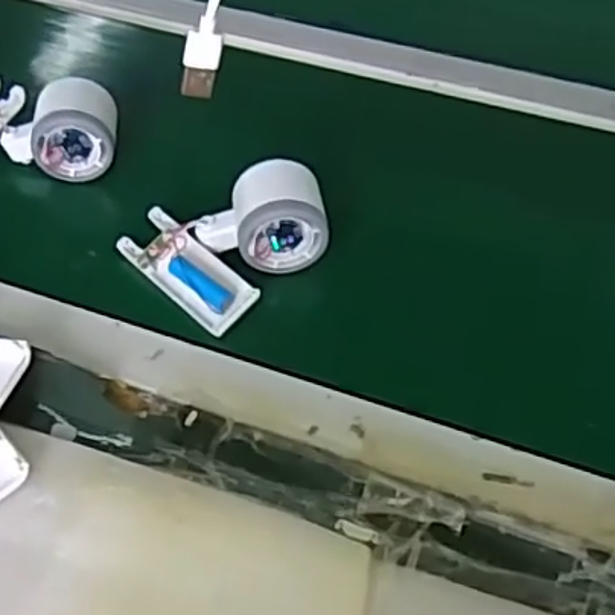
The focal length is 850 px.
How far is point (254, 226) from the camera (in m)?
0.536
